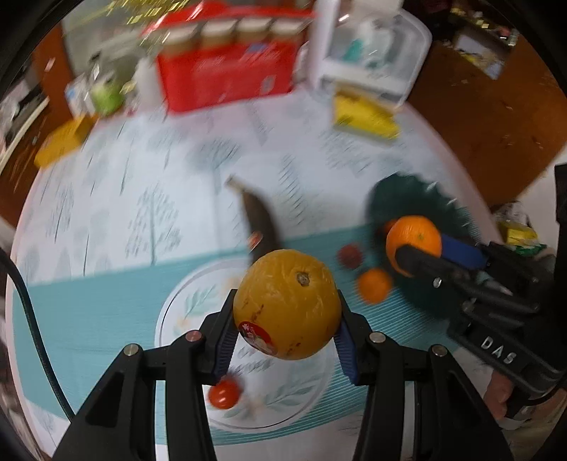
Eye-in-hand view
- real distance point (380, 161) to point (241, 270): 12.4 inches
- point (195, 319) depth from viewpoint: 8.5 inches
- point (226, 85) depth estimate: 13.4 inches
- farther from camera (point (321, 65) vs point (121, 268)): point (321, 65)
